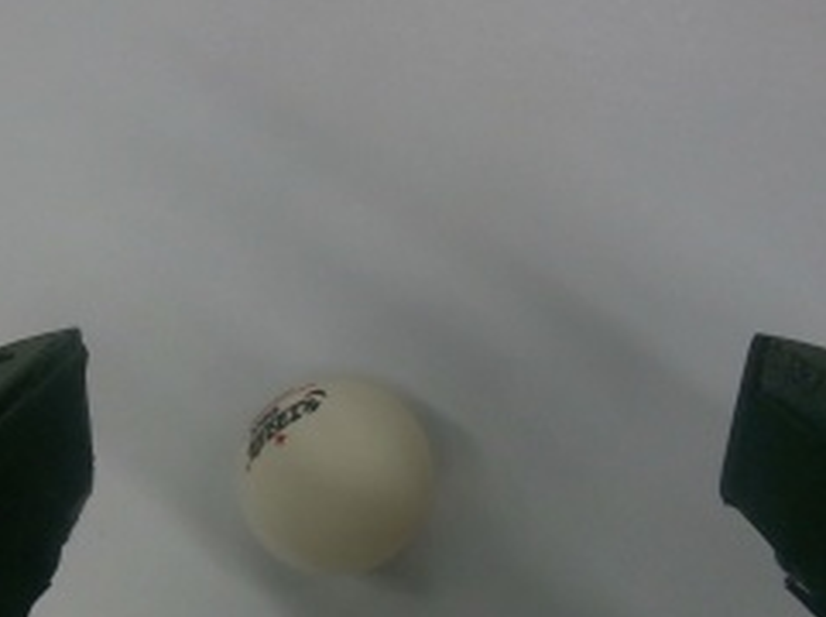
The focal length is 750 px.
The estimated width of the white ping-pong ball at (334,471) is 4 centimeters.
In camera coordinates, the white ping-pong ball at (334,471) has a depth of 14 centimeters.
